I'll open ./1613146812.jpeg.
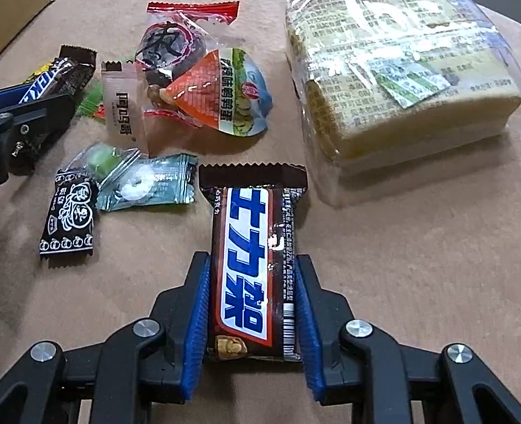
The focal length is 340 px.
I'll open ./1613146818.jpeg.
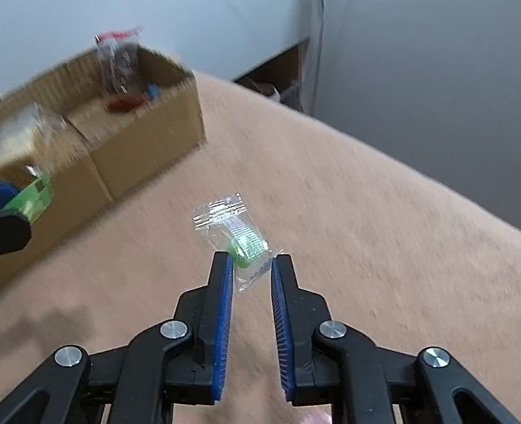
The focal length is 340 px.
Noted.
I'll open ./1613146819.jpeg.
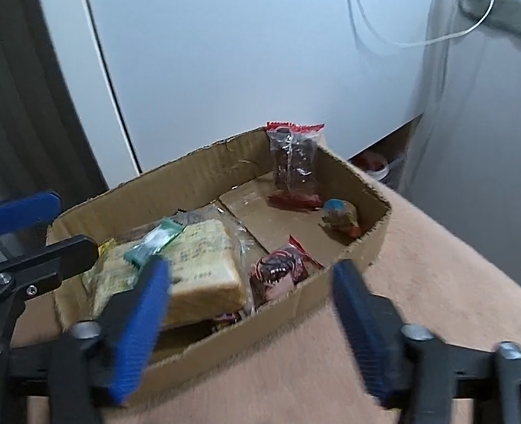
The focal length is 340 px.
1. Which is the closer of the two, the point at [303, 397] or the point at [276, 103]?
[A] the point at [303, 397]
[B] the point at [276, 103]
[A]
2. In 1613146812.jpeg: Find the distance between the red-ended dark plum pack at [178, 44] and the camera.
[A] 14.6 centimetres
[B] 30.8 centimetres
[A]
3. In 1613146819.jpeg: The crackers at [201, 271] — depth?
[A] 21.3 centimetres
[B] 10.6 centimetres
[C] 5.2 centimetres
[A]
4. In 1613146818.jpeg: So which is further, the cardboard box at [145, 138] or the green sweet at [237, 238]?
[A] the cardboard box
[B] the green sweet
[A]
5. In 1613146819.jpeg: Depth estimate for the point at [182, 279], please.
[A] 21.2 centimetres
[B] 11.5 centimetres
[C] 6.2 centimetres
[A]
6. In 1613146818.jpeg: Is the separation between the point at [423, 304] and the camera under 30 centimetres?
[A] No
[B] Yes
[B]
